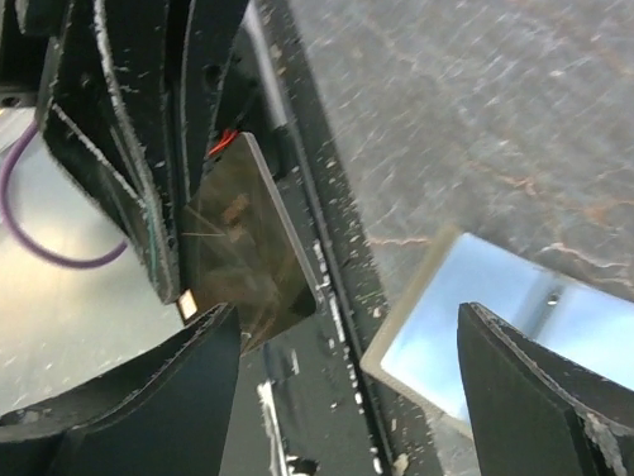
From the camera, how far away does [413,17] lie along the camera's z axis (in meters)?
0.437

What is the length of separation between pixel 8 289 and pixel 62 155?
17.77 inches

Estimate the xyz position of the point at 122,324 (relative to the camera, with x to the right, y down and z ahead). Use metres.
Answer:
(-0.164, 0.074, 0.472)

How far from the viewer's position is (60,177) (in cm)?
62.0

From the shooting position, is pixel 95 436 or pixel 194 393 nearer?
pixel 95 436

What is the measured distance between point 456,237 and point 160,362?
0.836 feet

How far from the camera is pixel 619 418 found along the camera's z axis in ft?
0.224

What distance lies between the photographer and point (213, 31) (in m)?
0.176

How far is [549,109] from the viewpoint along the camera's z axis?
1.122 ft

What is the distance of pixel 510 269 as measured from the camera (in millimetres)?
301

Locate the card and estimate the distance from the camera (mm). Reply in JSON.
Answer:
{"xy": [243, 242], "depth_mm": 172}

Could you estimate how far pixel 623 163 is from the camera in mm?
303

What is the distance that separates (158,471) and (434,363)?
0.234 meters

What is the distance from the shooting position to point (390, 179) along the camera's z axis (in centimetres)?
38.7

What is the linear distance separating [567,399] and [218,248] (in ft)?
0.418

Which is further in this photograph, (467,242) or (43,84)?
(467,242)

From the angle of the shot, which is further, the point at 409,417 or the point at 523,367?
the point at 409,417

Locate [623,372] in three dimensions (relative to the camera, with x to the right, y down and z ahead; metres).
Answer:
(0.144, 0.064, 0.246)
